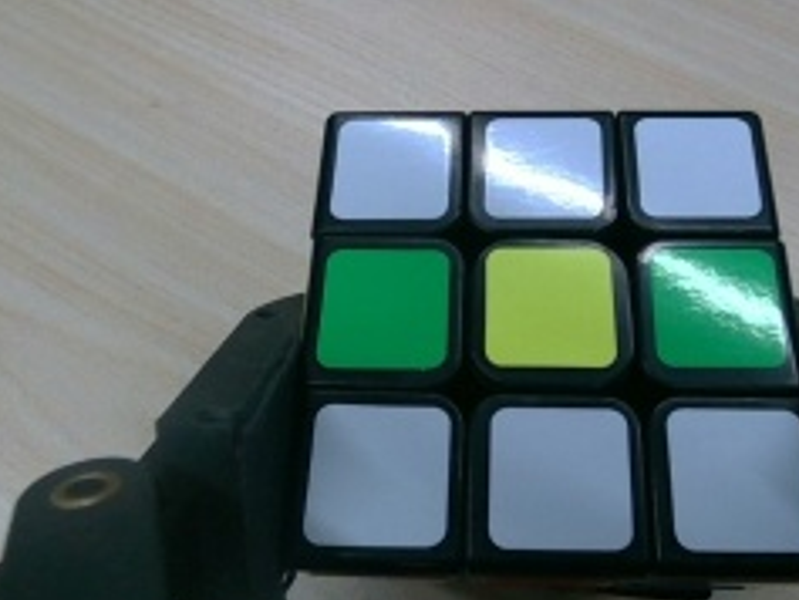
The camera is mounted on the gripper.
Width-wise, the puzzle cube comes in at 0.050 m.
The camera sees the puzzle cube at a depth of 0.074 m.
